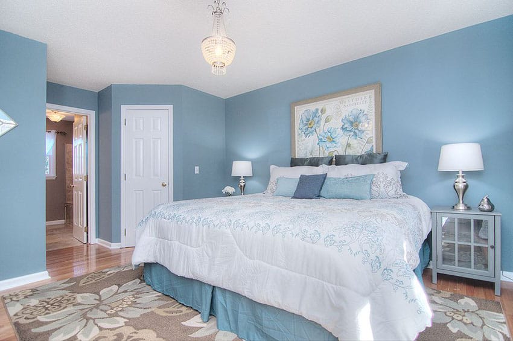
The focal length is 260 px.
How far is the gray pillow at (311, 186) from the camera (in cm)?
280.7
